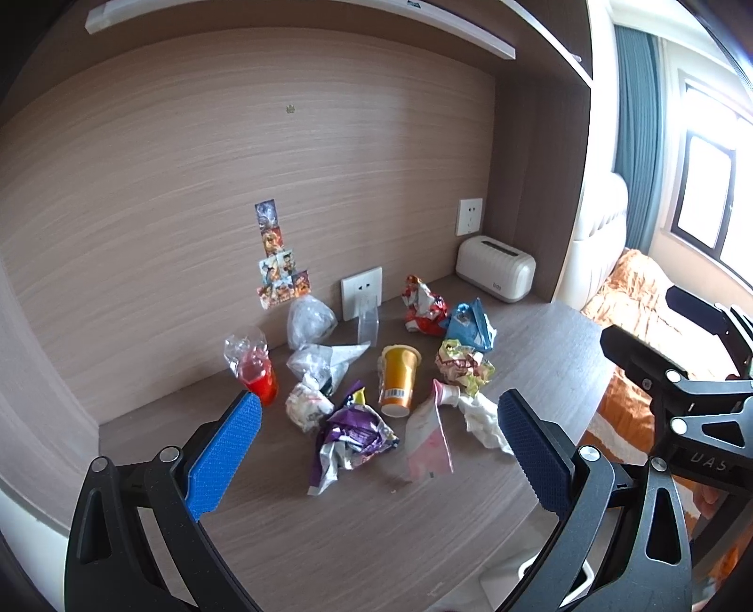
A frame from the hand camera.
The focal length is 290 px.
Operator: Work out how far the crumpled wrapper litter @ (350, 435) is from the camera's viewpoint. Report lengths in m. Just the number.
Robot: 0.28
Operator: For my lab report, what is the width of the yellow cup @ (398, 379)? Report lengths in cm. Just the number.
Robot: 5
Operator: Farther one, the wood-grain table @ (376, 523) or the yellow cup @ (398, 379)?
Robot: yellow cup
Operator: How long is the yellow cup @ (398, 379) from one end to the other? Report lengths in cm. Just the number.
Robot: 10
